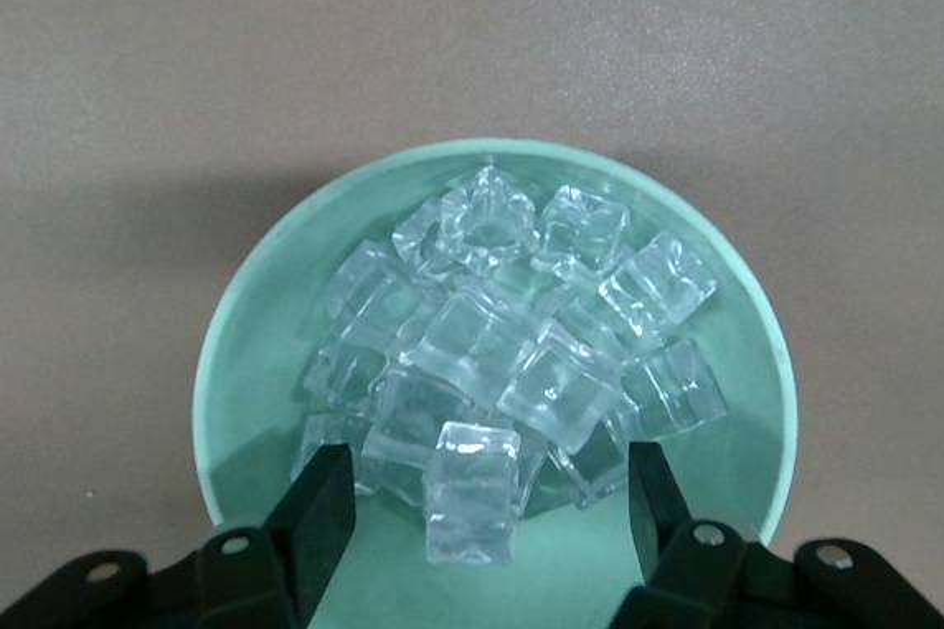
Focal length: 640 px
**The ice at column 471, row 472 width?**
2.3 centimetres

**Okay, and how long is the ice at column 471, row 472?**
3.6 centimetres

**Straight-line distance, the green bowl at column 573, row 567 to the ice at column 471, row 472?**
3.8 centimetres

